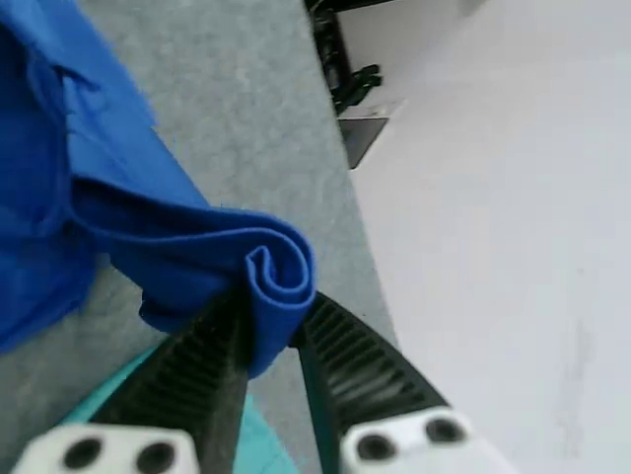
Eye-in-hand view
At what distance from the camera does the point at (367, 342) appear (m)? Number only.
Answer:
0.108
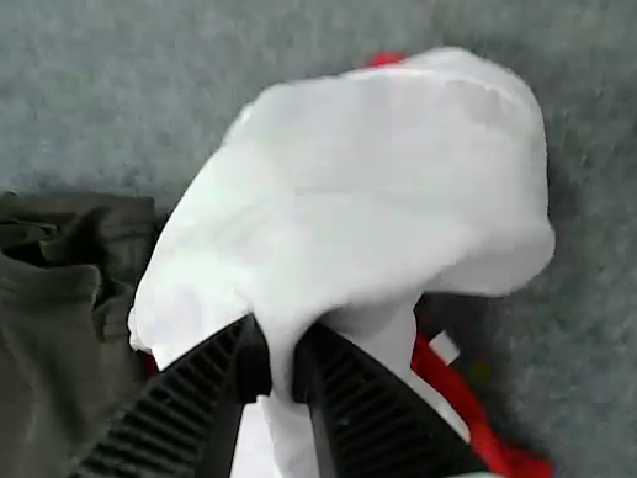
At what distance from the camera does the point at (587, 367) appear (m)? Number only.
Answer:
0.260
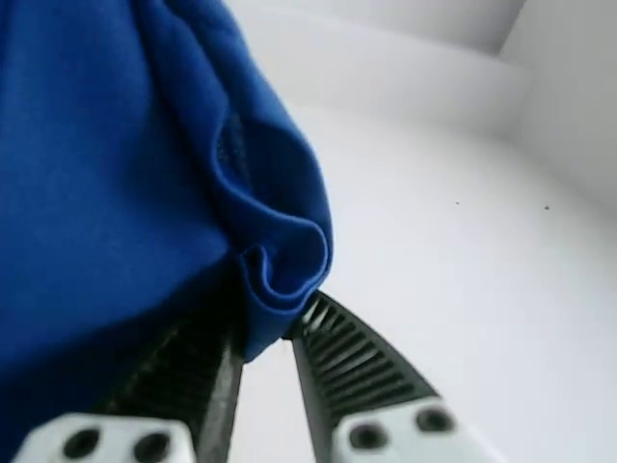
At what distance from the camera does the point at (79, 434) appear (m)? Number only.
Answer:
0.074
